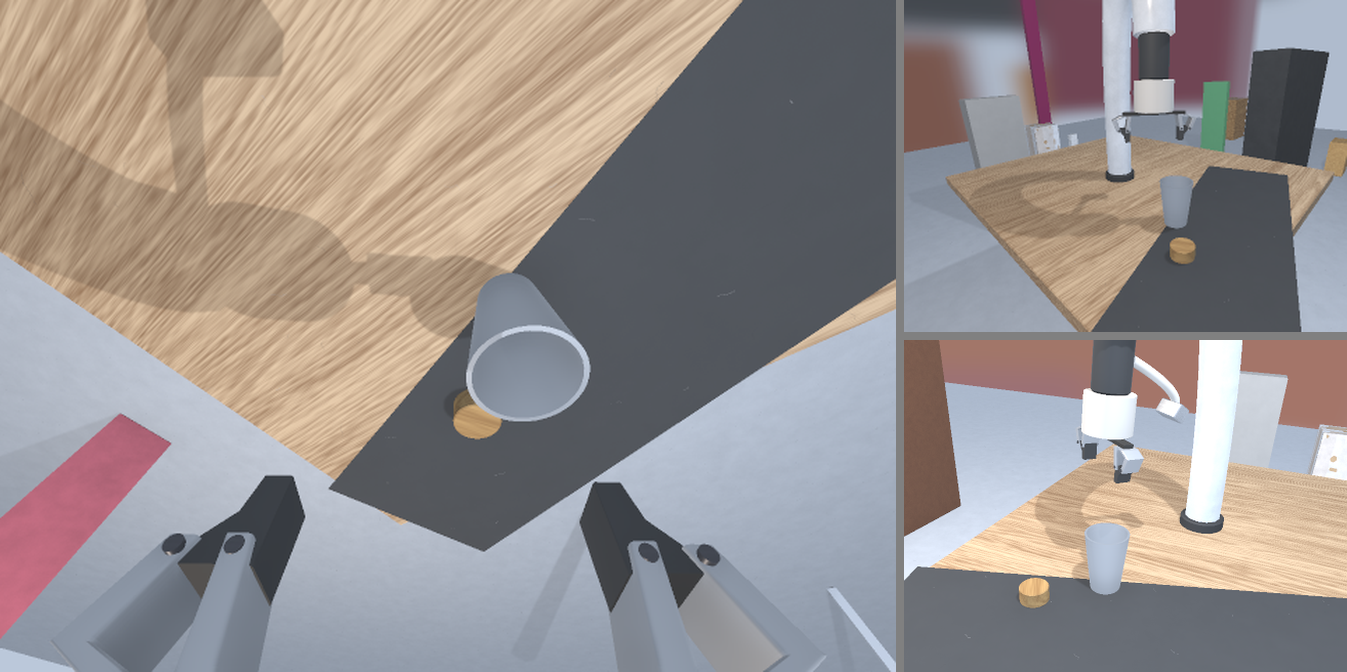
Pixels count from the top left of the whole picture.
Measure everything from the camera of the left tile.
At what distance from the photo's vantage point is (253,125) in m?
0.211

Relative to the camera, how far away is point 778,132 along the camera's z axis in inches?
8.08

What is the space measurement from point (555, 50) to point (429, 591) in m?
2.248

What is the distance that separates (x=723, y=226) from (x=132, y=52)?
370mm

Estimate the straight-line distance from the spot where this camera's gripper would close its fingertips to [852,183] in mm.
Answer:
312

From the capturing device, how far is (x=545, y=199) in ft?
0.751

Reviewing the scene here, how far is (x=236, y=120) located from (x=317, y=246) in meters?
0.084

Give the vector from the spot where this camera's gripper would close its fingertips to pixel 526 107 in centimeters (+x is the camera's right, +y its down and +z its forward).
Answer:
(4.7, -18.5, 9.0)

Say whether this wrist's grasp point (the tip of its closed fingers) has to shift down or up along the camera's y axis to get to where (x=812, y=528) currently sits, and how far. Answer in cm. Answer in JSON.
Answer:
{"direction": "down", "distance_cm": 74.3}

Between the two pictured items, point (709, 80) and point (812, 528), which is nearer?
point (709, 80)

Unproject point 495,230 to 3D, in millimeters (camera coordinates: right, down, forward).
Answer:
(32, -72, 241)

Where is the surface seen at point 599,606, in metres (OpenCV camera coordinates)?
(0.819, 1.461, 1.892)

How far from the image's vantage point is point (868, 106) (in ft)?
0.648

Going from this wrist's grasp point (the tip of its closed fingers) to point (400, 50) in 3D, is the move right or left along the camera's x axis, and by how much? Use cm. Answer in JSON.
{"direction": "left", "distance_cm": 2.4}

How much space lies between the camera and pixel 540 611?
6.368 ft

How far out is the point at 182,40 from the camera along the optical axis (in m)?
0.191

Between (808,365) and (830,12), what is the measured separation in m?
1.222

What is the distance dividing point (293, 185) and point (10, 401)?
67.46 inches

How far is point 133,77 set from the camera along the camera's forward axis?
20.0cm

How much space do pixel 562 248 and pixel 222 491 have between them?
1696 mm

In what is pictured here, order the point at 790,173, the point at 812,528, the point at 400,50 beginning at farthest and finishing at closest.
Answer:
the point at 812,528 > the point at 790,173 > the point at 400,50

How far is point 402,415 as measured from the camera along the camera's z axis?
1.102 feet

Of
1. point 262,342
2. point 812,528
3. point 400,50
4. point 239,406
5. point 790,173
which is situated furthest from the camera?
point 812,528

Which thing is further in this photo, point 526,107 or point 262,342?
point 262,342

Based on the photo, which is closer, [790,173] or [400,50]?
[400,50]

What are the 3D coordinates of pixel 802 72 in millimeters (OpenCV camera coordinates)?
(192, -143, 190)

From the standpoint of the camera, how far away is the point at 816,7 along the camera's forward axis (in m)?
0.176
